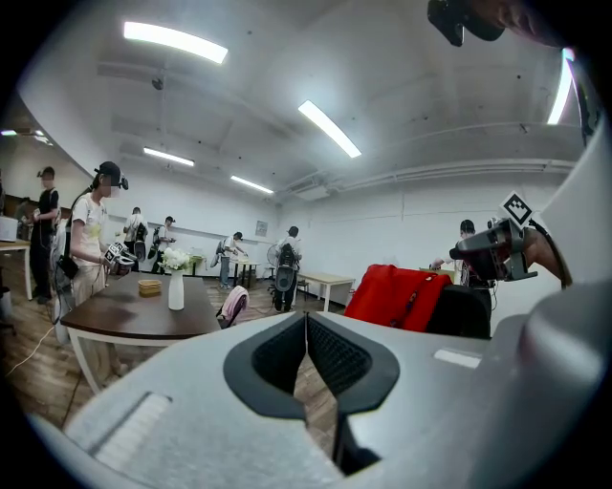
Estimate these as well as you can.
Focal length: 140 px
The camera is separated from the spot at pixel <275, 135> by 2.4m.
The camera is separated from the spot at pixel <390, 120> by 2.0m.
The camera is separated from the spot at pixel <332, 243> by 3.9m.
